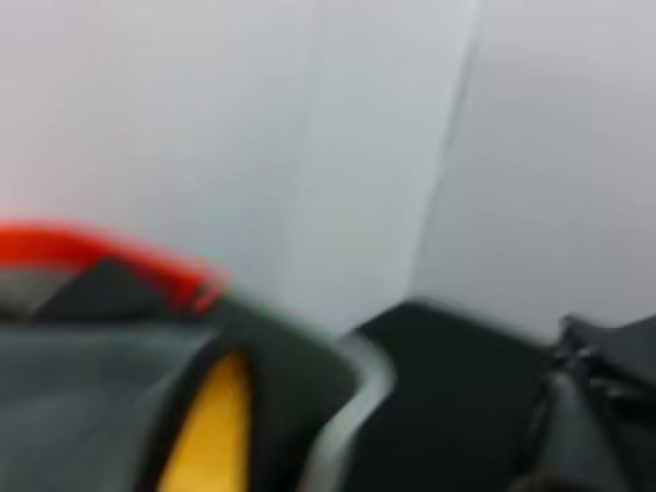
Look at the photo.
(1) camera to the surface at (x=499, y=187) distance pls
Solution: 89.3cm
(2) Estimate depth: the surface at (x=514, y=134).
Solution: 87.2cm
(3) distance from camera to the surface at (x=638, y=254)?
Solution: 84.8cm
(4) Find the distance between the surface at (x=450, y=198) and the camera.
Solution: 91.8cm
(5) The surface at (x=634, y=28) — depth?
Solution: 79.6cm
